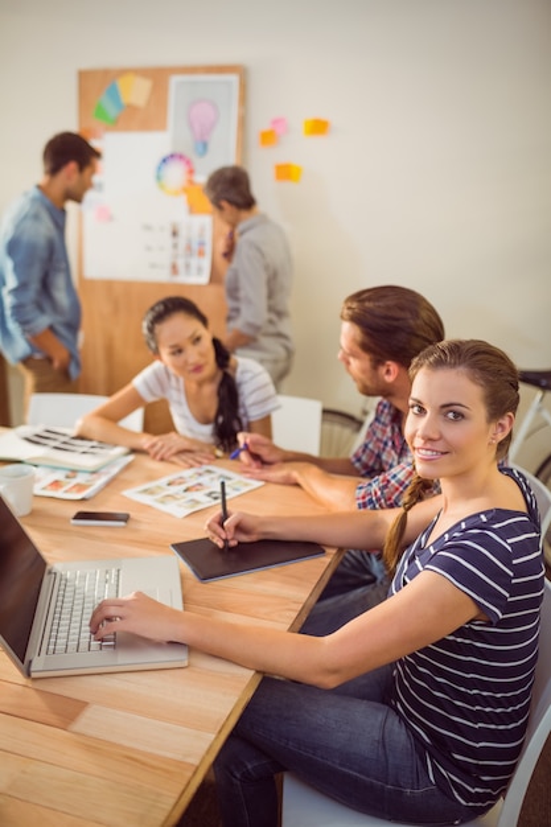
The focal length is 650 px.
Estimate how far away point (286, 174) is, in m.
3.18
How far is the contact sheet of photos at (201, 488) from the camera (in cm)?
163.6
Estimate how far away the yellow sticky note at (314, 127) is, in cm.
309.2
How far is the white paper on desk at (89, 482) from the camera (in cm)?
164.5
